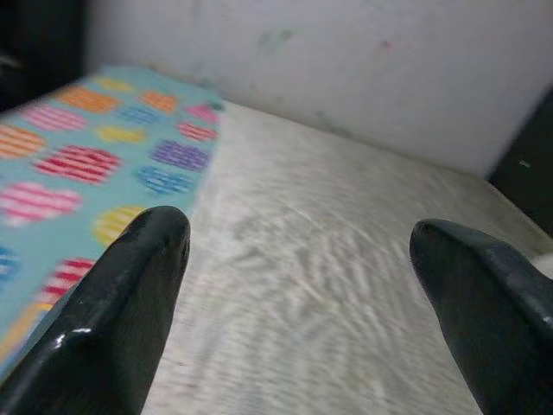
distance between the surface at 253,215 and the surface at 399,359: 41.4 cm
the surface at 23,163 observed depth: 70.3 cm
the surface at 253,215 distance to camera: 80.5 cm
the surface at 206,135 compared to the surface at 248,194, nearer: The surface at 248,194
